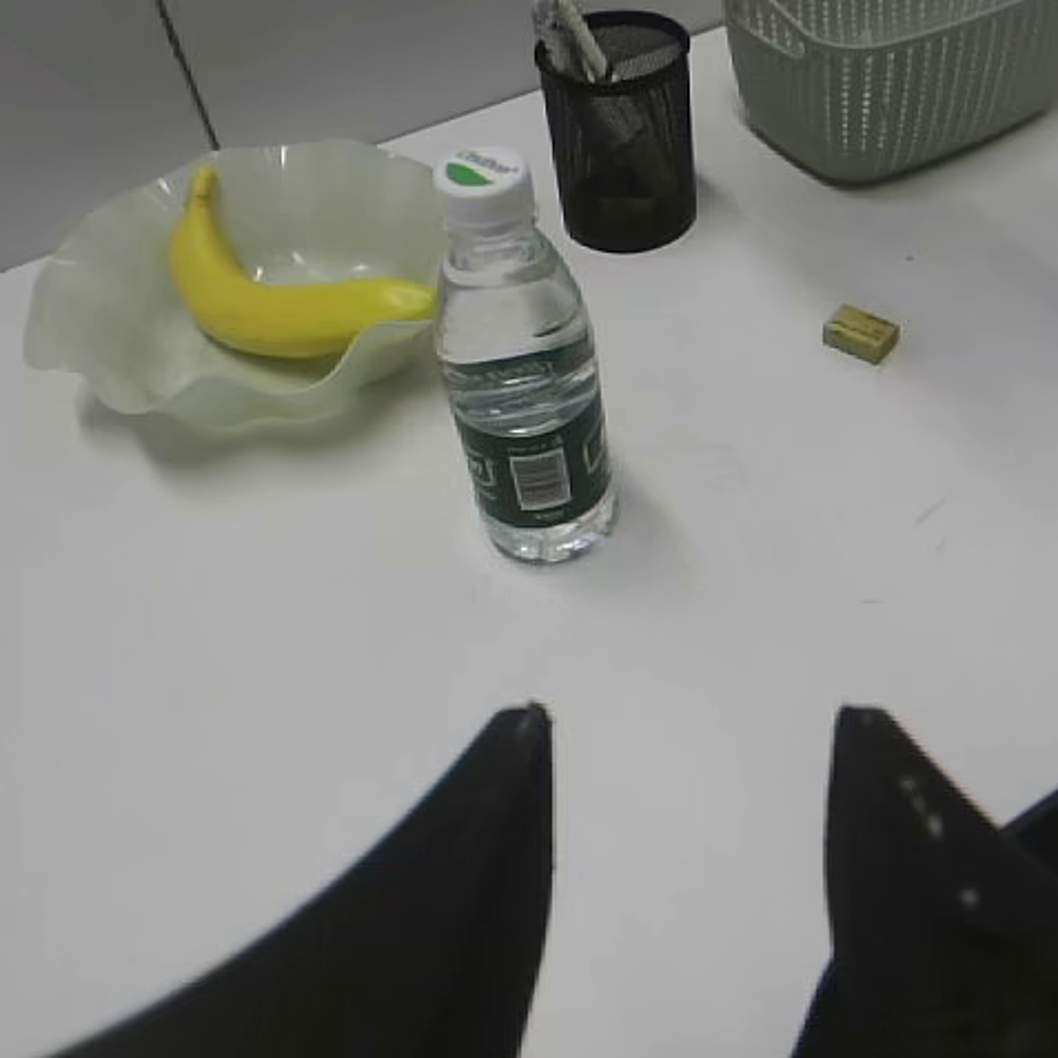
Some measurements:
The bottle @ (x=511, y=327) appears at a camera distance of 36.5 centimeters.
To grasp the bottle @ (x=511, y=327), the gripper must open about 5.2 centimeters.
